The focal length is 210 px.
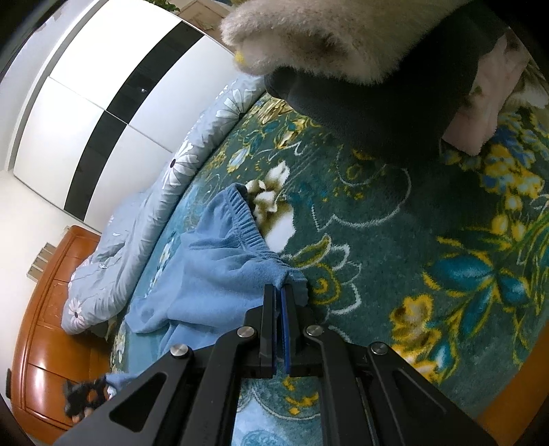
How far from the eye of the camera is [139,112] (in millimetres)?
1261

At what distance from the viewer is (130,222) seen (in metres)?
1.058

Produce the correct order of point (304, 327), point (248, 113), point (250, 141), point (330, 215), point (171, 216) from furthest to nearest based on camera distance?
point (171, 216) → point (248, 113) → point (250, 141) → point (330, 215) → point (304, 327)

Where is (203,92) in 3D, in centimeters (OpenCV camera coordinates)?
(-59.8, -122.0, 141.6)

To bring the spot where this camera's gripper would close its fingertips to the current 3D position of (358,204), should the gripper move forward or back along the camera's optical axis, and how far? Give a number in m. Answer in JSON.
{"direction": "forward", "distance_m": 0.028}

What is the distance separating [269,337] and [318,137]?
23.0 cm

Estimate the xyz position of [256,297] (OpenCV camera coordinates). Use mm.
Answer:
(-14, 51, 169)

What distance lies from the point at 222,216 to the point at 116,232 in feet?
3.749

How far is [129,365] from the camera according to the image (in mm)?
470

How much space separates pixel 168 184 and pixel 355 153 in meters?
0.593

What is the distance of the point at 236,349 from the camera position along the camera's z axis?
2.73 inches

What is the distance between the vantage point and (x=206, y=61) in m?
1.255

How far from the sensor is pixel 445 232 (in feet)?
0.332

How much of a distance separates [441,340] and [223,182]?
0.410 meters

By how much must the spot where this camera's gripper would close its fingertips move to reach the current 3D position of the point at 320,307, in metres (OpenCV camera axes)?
(0.033, 0.016, 0.017)

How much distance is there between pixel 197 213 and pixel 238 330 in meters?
0.399

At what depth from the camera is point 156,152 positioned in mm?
1511

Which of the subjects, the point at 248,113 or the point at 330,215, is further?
the point at 248,113

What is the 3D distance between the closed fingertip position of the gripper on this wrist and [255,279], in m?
0.041

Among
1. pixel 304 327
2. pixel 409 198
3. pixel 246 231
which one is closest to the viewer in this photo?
pixel 304 327

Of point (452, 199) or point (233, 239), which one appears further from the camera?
point (233, 239)

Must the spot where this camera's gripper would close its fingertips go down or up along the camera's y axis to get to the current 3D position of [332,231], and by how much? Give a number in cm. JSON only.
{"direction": "up", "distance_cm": 4.1}

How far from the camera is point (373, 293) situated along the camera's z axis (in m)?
0.123

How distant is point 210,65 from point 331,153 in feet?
6.059

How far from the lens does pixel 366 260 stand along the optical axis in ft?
0.445

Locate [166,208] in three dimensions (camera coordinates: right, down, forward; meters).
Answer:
(-0.348, -0.091, 0.617)

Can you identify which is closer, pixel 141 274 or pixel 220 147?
pixel 220 147
